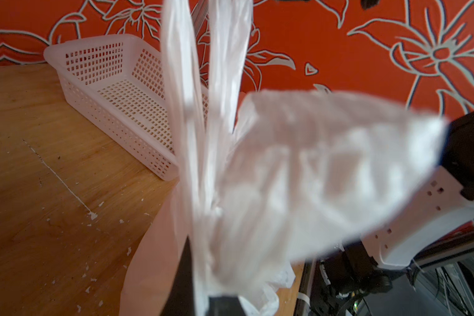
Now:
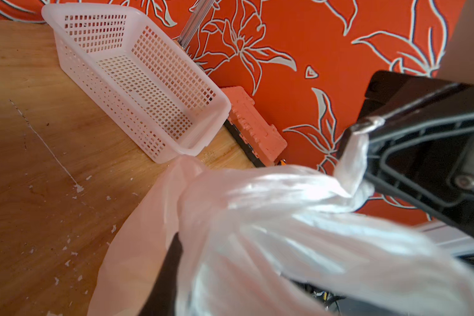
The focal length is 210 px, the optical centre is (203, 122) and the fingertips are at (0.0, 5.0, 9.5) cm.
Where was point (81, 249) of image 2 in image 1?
[99, 275]
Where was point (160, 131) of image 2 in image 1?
[163, 150]
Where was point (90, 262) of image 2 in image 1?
[109, 286]
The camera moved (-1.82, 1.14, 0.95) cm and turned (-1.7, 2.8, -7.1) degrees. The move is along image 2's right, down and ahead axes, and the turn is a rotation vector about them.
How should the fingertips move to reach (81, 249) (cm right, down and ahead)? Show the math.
Match in image 1: (99, 275)
Lens distortion: small, but non-square pixels can throw off triangulation
Depth ≈ 27.1 cm
Right of the camera ≈ -15.8 cm
Down from the camera ≈ 15.4 cm
Offset = (right, down, depth) - fingertips = (-15.8, 15.4, 27.1) - (0.0, 5.0, 9.5) = (-15.8, 10.4, 17.6) cm
Between the fingers? no
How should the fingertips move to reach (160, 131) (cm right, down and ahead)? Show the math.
Match in image 1: (163, 150)
Lens distortion: small
Corrected for the turn = (163, 150) rotated by (1.7, -2.8, 7.1) degrees = (150, 138)
Disparity in x = 150 - 160 = -10 px
Pixels from centre = 150 - 203 = -53 px
Depth = (focal length · move right - pixels from centre · move ahead) / disparity = (210 · (-1.82) - (-53) · 0.95) / (-10) = (-382.2 - (-50.35)) / (-10) = -331.85 / (-10) = 33.2 cm
Right of the camera ≈ -6.7 cm
Down from the camera ≈ 1.2 cm
Offset = (right, down, depth) - fingertips = (-6.7, 1.2, 33.2) - (0.0, 5.0, 9.5) = (-6.7, -3.8, 23.7) cm
Between the fingers? no
